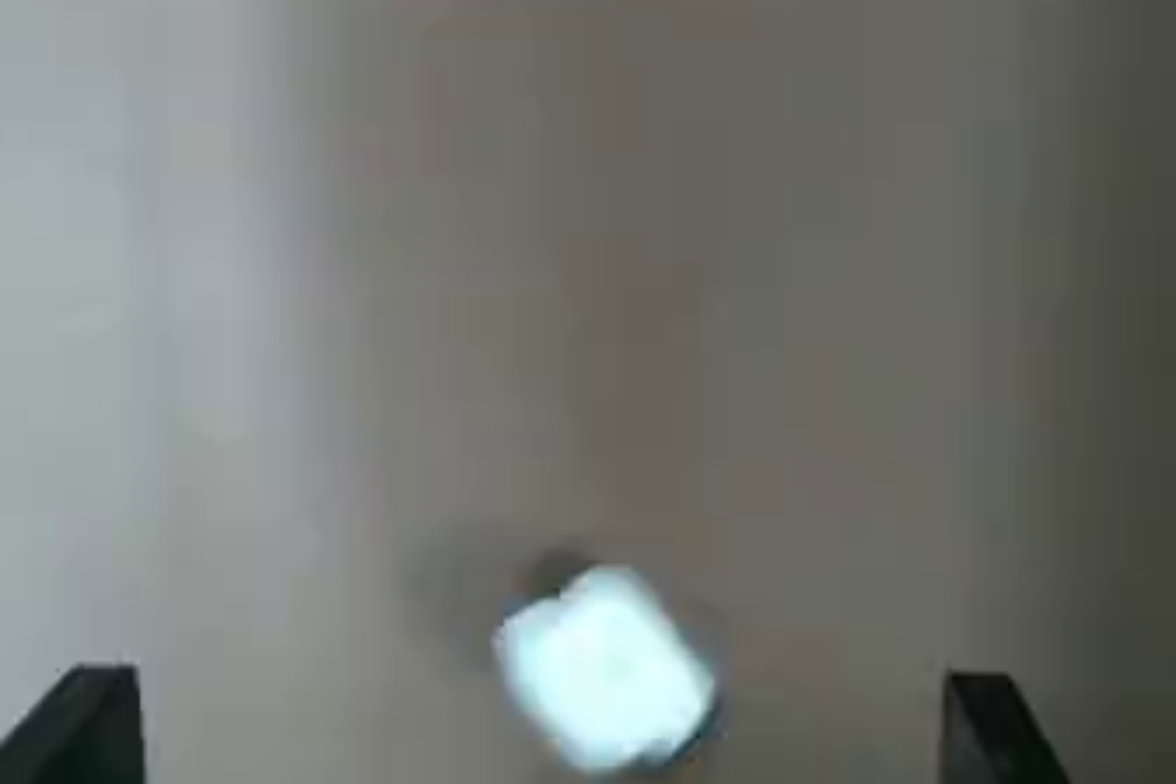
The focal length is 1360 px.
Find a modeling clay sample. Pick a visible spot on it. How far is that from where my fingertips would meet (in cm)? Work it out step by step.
Where the fingertips would meet: pixel (550, 694), depth ≈ 15.6 cm
Modeling clay sample: pixel (607, 673), depth ≈ 29.6 cm
Forward = object depth − fingertip depth = 29.6 − 15.6 = 14.0 cm
Right of the fingertips ≈ 0.5 cm
Down from the fingertips ≈ 4.1 cm
Total distance = √(forward² + right² + down²) = √(14.0² + 0.5² + 4.1²) = 14.6 cm
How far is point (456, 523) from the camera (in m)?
0.30
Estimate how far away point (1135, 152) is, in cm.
28.9
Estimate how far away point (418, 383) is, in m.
0.29
